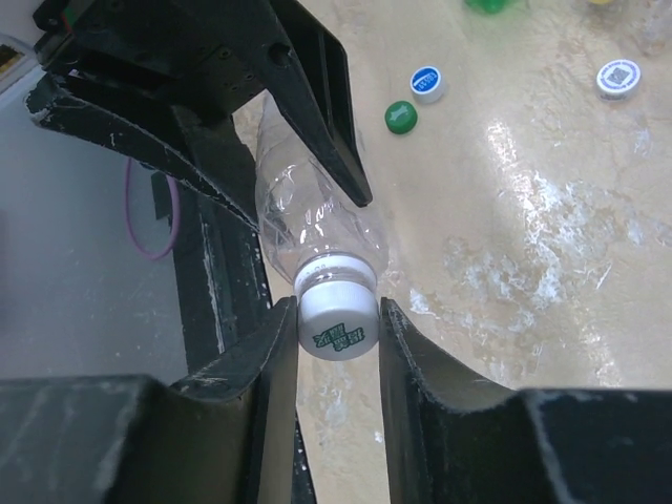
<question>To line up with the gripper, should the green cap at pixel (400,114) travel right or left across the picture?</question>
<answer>left</answer>
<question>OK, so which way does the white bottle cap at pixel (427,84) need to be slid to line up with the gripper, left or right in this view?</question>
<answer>left</answer>
